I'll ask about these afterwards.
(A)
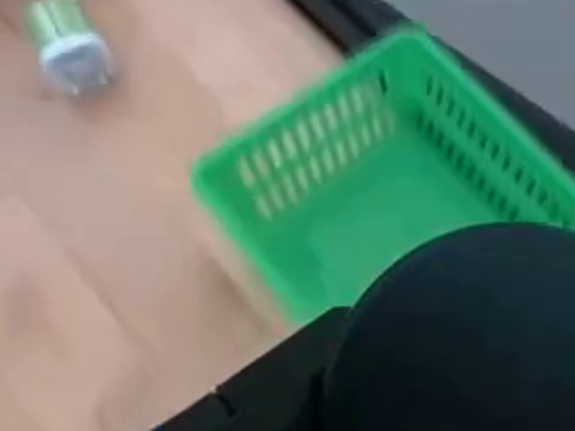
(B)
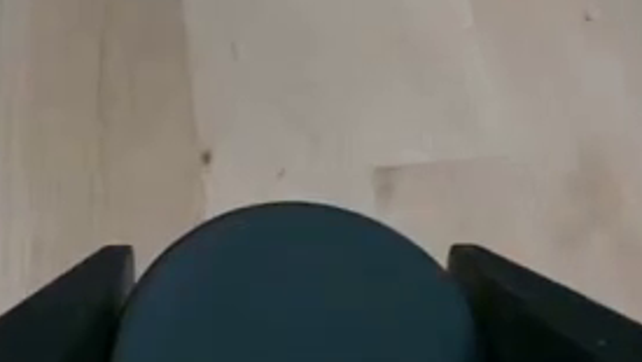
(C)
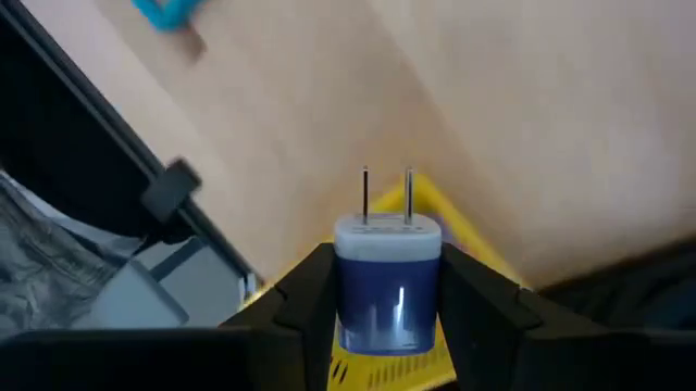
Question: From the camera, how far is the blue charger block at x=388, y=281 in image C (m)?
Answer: It's about 0.086 metres away.

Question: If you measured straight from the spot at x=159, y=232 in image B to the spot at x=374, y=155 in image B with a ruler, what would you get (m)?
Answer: Best guess: 0.066 metres.

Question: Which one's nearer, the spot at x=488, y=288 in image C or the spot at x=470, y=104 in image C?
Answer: Looks like the spot at x=488, y=288 in image C.

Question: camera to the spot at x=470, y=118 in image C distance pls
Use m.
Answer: 0.195 metres from the camera.

